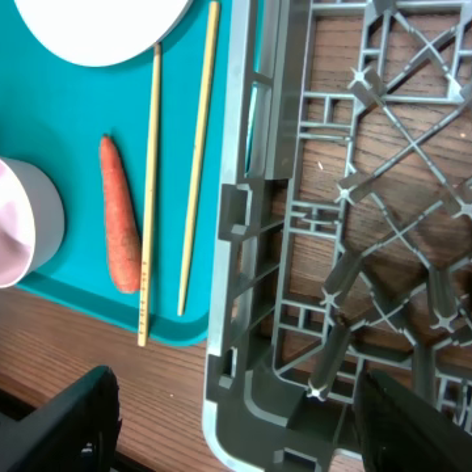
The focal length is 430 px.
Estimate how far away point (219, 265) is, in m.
0.223
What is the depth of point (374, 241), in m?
0.283
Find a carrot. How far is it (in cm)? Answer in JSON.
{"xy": [122, 230], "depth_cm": 34.2}
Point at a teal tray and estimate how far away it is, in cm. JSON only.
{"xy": [39, 104], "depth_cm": 37.9}
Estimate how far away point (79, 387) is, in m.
0.080
